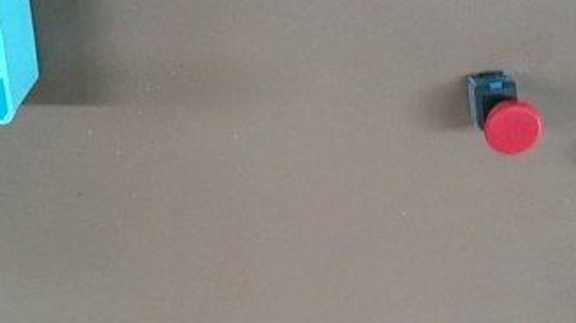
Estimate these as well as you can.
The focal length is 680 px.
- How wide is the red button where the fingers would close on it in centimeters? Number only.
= 3.7
